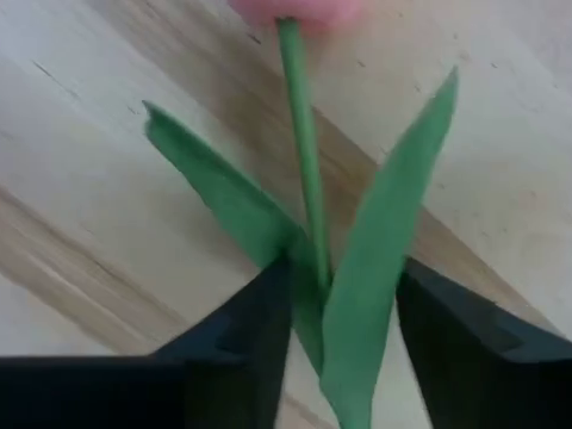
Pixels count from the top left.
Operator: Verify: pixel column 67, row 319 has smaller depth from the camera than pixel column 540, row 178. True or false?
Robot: False.
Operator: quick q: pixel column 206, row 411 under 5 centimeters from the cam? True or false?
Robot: True.
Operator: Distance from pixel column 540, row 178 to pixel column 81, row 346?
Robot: About 14.7 centimeters.
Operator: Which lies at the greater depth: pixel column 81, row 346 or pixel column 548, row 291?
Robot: Pixel column 81, row 346.
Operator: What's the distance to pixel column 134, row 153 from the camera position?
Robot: About 11.0 centimeters.
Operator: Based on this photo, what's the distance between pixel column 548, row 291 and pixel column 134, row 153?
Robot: About 12.3 centimeters.
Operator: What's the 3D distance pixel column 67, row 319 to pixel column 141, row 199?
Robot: About 5.0 centimeters.
